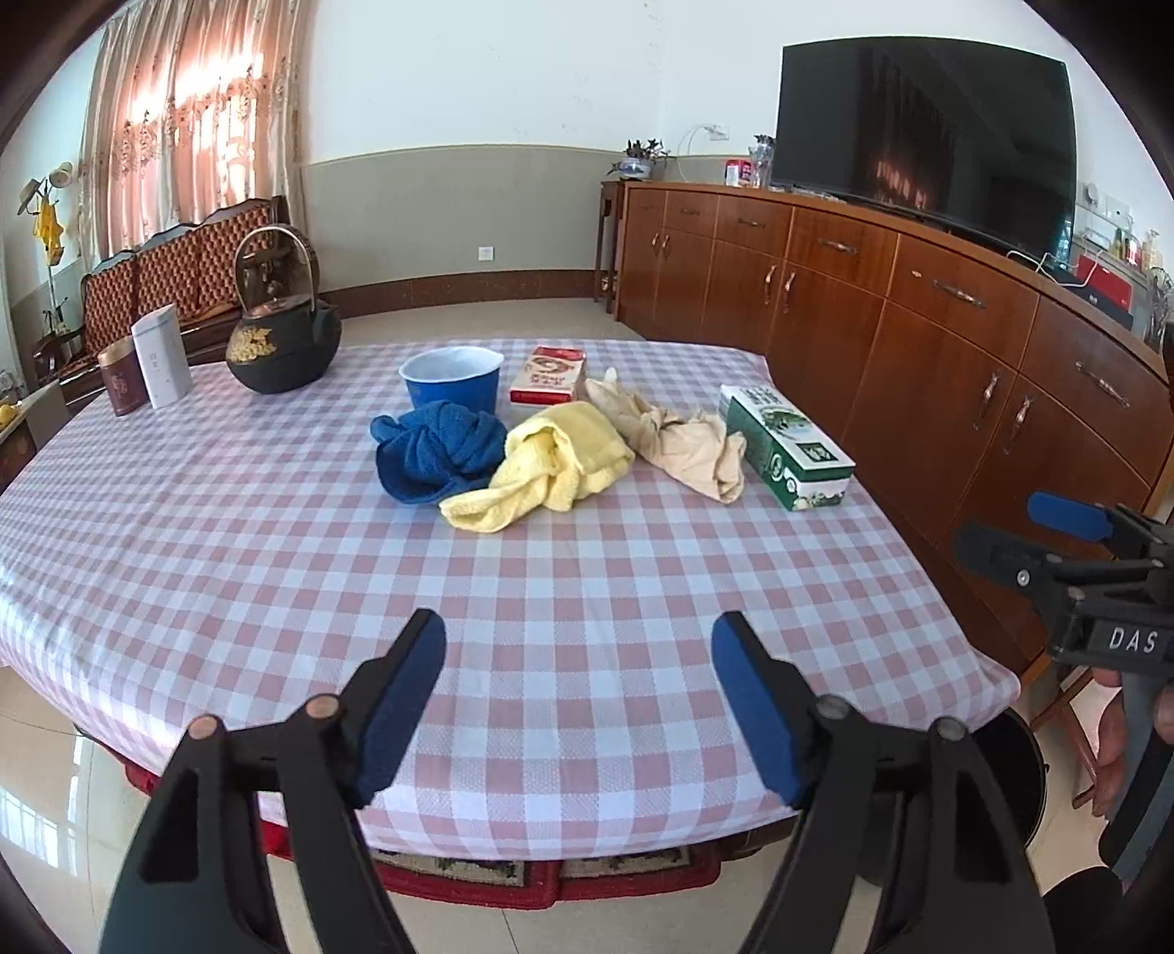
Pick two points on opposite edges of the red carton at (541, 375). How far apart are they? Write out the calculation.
True size ~ 5.6 cm
Edge pixels: (517, 374), (584, 379)
Size in the image = sqrt((584 - 517)**2 + (379 - 374)**2) = 67 px
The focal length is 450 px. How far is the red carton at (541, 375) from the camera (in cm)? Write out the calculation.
Distance = focal length * true size / size in the image = 450 * 5.6 / 67 = 37.6 cm
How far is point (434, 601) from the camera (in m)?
0.221
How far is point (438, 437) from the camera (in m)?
0.276
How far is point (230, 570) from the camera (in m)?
0.221
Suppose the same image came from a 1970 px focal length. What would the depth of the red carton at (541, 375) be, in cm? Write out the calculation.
Distance = focal length * true size / size in the image = 1970 * 5.6 / 67 = 164.7 cm
